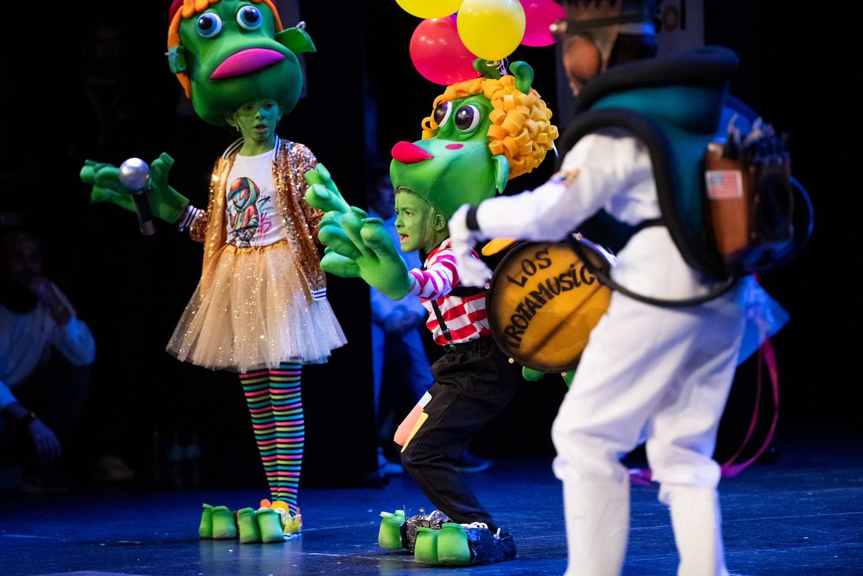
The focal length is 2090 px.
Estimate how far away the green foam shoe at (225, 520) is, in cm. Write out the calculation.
Edges: (223, 505), (223, 539)
Physical size across the view ≈ 11.9 cm
Size in the image = 539 − 505 = 34 px
Depth = focal length × physical size ÷ size in the image = 2090 × 11.9 ÷ 34 = 731.5 cm
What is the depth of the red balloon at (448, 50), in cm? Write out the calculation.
Edges: (448, 16), (447, 85)
Physical size across the view ≈ 22.9 cm
Size in the image = √((448 − 447)² + (85 − 16)²) = 69 px
Depth = focal length × physical size ÷ size in the image = 2090 × 22.9 ÷ 69 = 693.6 cm
